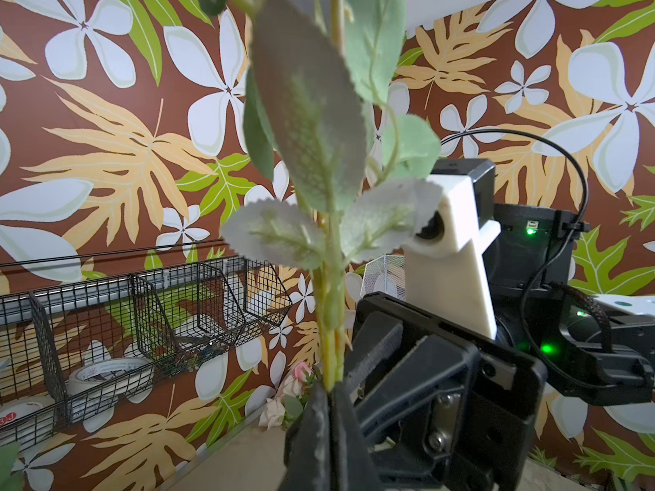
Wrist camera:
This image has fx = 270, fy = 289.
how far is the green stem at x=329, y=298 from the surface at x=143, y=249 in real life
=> 500 mm
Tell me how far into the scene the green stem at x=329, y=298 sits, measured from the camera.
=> 84 mm
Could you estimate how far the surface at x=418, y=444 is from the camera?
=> 128 mm
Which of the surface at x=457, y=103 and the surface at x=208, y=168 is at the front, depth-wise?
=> The surface at x=208, y=168
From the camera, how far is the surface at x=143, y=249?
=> 472 mm
